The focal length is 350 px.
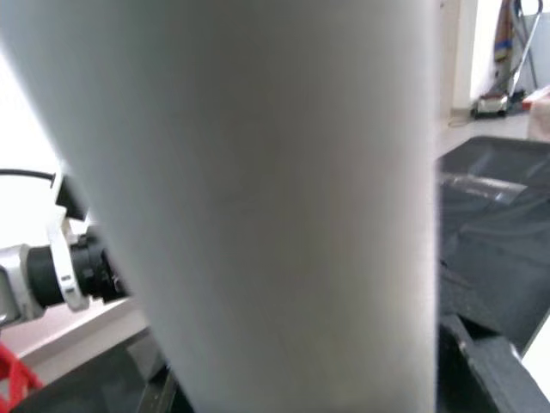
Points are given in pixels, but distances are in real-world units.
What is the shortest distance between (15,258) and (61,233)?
1.31 inches

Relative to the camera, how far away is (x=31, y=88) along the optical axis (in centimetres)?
4.3

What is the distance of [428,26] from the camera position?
0.04 m

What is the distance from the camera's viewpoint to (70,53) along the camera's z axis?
3.9 cm

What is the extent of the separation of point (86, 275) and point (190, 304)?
245 mm

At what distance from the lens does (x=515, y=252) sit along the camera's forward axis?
376 millimetres

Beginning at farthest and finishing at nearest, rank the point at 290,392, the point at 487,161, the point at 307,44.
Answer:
the point at 487,161, the point at 290,392, the point at 307,44

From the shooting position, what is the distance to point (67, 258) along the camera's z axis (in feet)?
0.85

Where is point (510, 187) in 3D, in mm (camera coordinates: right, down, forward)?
(338, -24, 500)

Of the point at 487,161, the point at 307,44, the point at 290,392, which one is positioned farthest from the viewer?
the point at 487,161

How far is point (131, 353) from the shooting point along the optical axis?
1.067 feet

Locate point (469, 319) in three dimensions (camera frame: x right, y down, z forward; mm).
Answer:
(38, 23, 68)

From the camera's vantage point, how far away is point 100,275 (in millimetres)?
259

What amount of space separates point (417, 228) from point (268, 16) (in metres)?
0.04

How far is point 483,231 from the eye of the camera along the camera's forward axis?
16.43 inches

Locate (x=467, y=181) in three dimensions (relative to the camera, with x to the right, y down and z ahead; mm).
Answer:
(297, -35, 535)

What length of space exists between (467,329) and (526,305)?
318mm

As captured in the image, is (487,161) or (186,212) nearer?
(186,212)

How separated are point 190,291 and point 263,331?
1.3 cm

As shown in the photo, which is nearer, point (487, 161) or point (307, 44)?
point (307, 44)

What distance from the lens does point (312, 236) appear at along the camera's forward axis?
4.7 centimetres

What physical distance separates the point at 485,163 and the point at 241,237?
650mm
